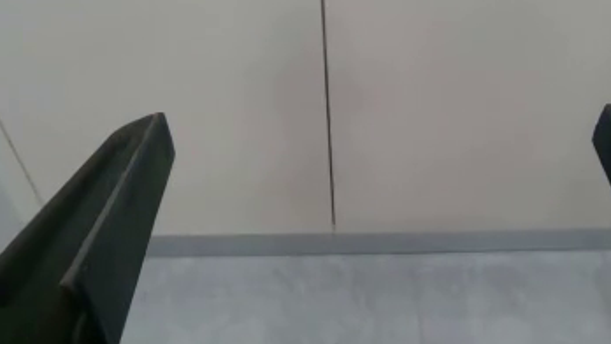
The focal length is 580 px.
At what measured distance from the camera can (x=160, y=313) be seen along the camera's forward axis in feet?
2.76

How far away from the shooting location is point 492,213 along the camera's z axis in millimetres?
774

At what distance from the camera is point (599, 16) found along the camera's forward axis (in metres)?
0.57

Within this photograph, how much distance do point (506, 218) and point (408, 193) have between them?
0.15m

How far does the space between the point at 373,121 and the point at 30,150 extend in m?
0.41

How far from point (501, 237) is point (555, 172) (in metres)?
0.18

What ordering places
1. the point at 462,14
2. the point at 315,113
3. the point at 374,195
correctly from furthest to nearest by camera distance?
the point at 374,195
the point at 315,113
the point at 462,14

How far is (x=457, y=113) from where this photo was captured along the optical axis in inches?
25.90

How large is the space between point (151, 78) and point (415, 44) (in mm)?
289

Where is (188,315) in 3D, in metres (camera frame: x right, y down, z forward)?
(-0.169, 0.205, 0.837)

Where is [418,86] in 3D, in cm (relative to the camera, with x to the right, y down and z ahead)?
(12.7, -9.7, 63.4)

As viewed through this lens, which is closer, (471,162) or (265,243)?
(471,162)

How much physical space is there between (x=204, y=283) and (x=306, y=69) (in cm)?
40.8

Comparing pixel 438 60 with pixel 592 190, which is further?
pixel 592 190

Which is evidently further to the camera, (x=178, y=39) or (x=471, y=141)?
(x=471, y=141)

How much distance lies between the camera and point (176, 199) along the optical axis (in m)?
0.76

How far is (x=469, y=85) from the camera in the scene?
24.82 inches

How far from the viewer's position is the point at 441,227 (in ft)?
2.61

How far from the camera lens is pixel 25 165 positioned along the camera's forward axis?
0.72m

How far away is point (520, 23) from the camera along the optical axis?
576 millimetres

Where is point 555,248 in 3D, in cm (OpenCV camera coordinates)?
(39.4, 12.0, 87.8)

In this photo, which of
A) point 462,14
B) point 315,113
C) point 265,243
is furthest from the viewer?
point 265,243

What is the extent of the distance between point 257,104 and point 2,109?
0.954 ft
